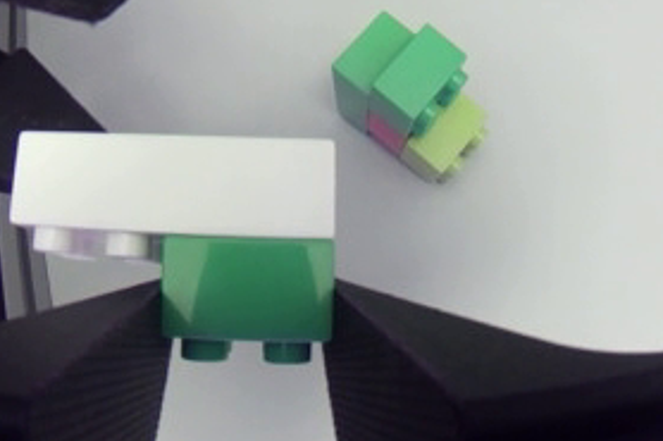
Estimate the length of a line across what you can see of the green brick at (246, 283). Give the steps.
Physical size ≈ 1.9 cm
Opposite edges: (245, 339), (247, 238)
Size in the image = sqrt((247 - 245)^2 + (339 - 238)^2) = 101 px
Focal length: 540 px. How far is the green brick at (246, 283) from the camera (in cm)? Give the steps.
Distance from the camera = focal length * physical size / size in the image = 540 * 1.9 / 101 = 10.2 cm
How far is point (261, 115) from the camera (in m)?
0.292
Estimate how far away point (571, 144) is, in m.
0.208
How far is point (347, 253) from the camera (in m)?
0.235
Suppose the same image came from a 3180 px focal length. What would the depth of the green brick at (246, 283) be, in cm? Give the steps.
Distance from the camera = focal length * physical size / size in the image = 3180 * 1.9 / 101 = 59.8 cm
